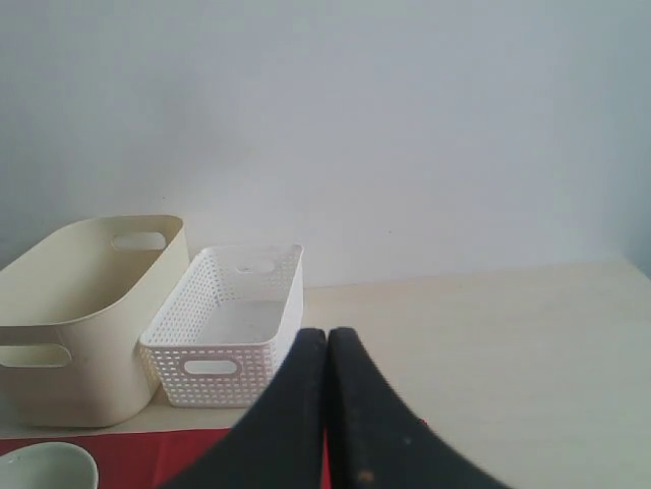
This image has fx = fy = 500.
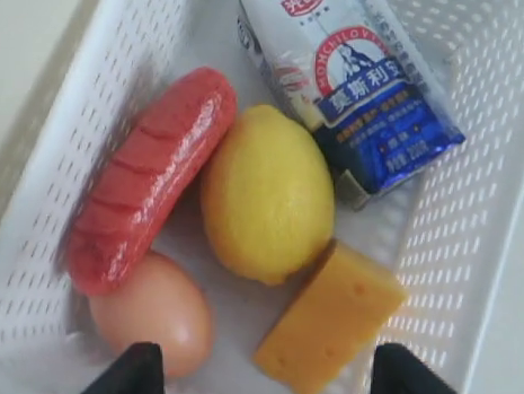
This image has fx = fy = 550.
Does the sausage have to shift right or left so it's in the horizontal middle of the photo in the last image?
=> right
